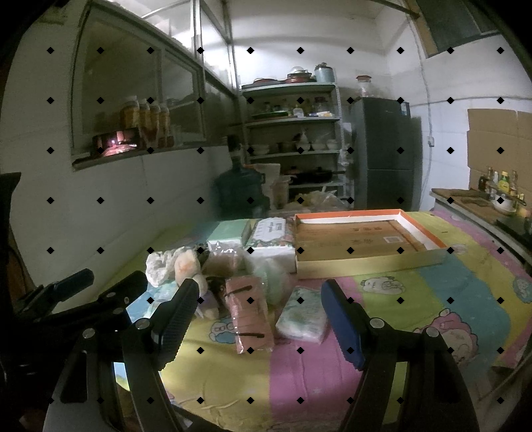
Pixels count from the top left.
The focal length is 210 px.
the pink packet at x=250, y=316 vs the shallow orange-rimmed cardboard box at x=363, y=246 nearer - the pink packet
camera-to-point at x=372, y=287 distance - 270 mm
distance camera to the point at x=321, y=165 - 2212 mm
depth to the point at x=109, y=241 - 395 mm
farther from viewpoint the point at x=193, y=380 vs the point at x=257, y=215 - the point at x=257, y=215
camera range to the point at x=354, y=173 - 2134 mm
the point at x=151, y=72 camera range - 594 mm
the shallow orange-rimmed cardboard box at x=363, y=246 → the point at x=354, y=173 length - 2057 mm
